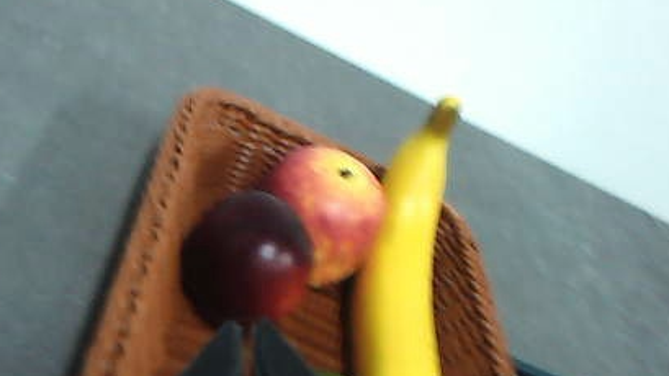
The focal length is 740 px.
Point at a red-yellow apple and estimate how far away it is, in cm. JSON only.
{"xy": [336, 195], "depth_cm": 37.9}
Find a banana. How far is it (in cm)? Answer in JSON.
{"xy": [393, 319], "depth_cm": 36.9}
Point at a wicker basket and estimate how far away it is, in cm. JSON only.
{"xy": [226, 139], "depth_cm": 43.4}
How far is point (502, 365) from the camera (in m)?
0.357
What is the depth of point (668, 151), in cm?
80.6
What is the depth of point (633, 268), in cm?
70.5
